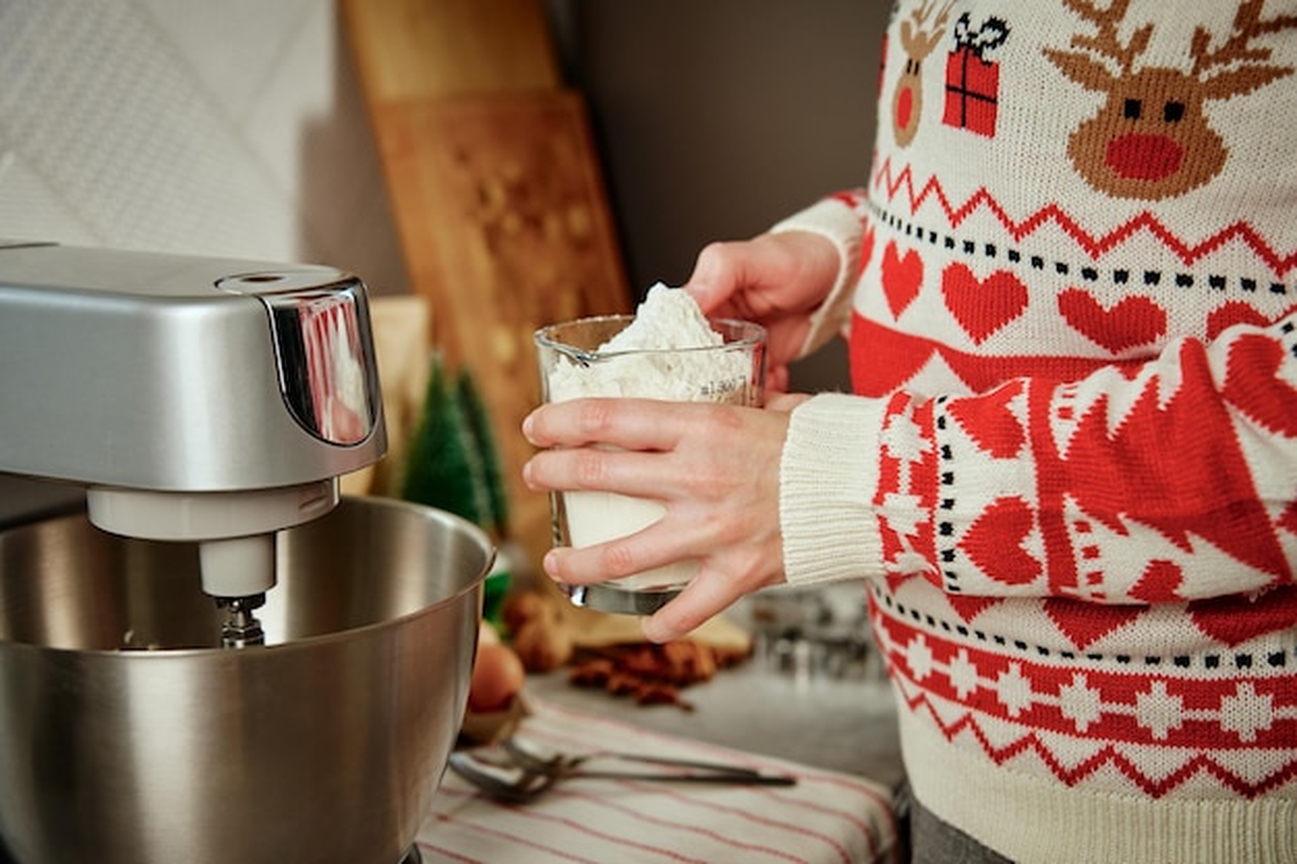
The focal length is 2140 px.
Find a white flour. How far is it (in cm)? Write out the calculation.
Position in the image: (649, 373)
Opposite edges: (618, 585), (682, 291)
Span in the image = sqrt((682 - 618)^2 + (585 - 291)^2) = 301 px
True span: about 12.3 cm
Depth = focal length * true span / span in the image = 2140 * 12.3 / 301 = 87.4 cm
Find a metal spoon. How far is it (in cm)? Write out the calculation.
Position in the image: (543, 773)
Opposite edges: (452, 769), (796, 782)
Span in the image = sqrt((796 - 452)^2 + (782 - 769)^2) = 344 px
True span: about 17.4 cm
Depth = focal length * true span / span in the image = 2140 * 17.4 / 344 = 108.2 cm
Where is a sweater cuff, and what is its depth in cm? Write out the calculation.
Position in the image: (831, 490)
Opposite edges: (825, 581), (836, 394)
Span in the image = sqrt((836 - 825)^2 + (581 - 394)^2) = 187 px
True span: about 7.4 cm
Depth = focal length * true span / span in the image = 2140 * 7.4 / 187 = 84.7 cm
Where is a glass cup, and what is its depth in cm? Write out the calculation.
Position in the image: (639, 380)
Opposite edges: (597, 608), (657, 351)
Span in the image = sqrt((657 - 597)^2 + (608 - 351)^2) = 264 px
True span: about 10.8 cm
Depth = focal length * true span / span in the image = 2140 * 10.8 / 264 = 87.5 cm
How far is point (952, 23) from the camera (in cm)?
91.2
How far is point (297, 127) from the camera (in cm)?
132.2
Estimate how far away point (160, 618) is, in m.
0.99
